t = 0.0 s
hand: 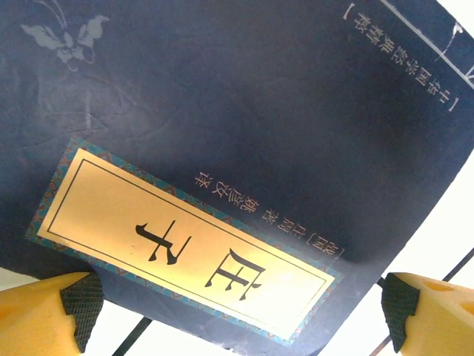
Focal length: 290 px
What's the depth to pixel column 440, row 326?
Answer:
The camera is 6.9 centimeters from pixel column 440, row 326.
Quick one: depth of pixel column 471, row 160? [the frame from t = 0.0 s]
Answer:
Roughly 11.2 centimeters.
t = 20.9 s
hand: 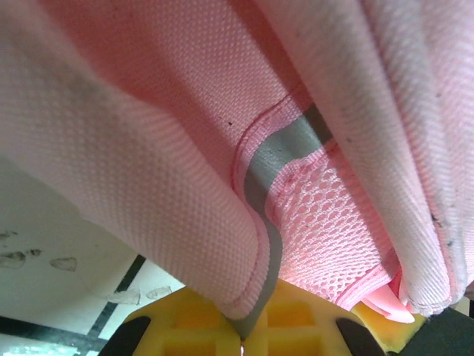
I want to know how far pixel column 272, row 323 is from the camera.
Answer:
I'd say 6.9 centimeters.
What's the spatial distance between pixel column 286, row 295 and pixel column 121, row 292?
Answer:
roughly 5.4 centimeters
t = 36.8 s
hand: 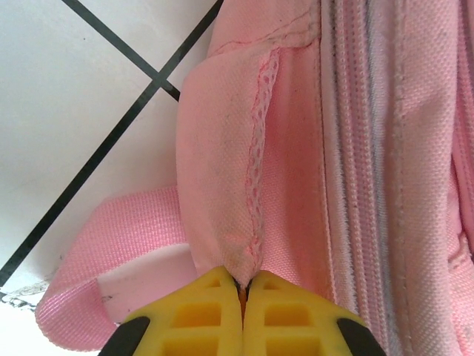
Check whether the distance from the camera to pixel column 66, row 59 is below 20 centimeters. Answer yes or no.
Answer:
Yes.
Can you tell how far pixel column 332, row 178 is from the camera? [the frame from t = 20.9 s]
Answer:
About 8.7 centimeters.
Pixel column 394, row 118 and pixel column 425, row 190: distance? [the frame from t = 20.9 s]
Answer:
I get 2.7 centimeters.
